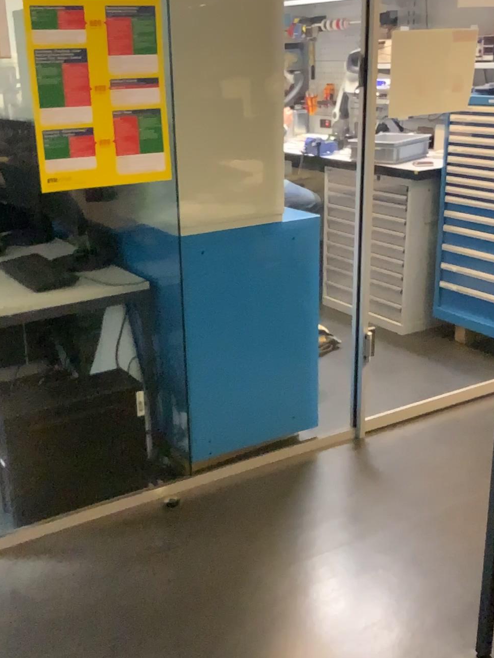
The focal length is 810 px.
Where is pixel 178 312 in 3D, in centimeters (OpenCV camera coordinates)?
(-24, -6, 284)

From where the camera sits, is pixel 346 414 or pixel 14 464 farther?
pixel 346 414

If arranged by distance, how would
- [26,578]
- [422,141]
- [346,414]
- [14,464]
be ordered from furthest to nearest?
[422,141] > [346,414] > [14,464] > [26,578]

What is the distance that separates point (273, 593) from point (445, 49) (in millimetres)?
2065

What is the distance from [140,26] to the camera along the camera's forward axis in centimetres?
242

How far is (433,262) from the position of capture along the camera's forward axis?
4.37 m

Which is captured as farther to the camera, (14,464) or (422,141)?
(422,141)

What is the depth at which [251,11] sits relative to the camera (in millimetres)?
2609

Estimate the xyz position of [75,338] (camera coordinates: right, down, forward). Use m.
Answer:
(-0.85, 0.05, 4.03)

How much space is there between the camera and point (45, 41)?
2262 millimetres

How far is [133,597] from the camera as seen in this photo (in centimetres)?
235

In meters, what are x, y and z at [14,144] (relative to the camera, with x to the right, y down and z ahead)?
(-0.67, -0.53, 2.31)

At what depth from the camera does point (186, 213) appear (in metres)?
2.72

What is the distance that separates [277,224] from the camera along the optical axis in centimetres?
292

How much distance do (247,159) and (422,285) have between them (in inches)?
76.4

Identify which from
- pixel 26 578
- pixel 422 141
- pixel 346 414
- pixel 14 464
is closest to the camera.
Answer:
pixel 26 578

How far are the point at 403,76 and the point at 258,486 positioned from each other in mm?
1593

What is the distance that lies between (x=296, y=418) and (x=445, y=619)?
1101mm

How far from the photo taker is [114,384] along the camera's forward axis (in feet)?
9.11

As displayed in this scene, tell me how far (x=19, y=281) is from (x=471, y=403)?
6.44ft

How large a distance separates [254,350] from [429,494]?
0.80m

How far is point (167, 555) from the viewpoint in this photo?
2.55 metres
